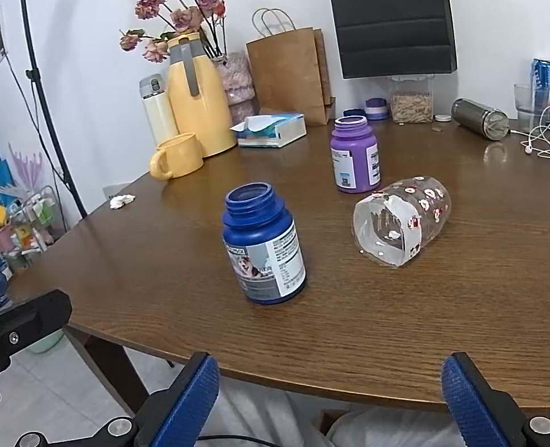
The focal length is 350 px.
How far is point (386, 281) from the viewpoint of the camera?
0.30m

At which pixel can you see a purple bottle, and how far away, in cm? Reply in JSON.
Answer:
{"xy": [356, 154], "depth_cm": 43.8}

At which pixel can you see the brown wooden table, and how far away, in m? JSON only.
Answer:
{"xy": [534, 285], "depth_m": 0.241}

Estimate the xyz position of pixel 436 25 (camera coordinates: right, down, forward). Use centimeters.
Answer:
(31.0, -42.2, 58.3)

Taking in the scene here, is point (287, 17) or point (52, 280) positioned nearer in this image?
point (52, 280)

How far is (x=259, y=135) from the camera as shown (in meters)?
0.76

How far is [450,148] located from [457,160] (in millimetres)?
72

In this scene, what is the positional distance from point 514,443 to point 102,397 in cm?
151.0

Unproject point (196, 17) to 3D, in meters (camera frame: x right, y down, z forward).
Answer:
(-0.211, -0.508, 0.744)

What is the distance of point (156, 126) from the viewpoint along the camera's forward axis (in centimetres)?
77.1

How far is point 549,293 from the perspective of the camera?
22.8cm

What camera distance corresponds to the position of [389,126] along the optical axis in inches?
29.64

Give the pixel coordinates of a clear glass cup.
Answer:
(401, 228)

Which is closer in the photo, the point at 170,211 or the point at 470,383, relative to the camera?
the point at 470,383

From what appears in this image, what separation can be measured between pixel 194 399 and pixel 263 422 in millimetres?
339

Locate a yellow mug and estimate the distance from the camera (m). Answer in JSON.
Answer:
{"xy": [178, 156], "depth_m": 0.720}

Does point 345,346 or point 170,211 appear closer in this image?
point 345,346

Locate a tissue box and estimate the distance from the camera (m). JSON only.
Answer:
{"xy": [271, 130], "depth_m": 0.734}

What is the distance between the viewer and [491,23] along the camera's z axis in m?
0.61

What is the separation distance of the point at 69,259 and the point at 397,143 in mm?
633

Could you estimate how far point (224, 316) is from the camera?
311 mm

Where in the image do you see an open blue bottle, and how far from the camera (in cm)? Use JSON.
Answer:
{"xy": [265, 245], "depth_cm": 28.1}

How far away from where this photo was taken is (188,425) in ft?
0.27
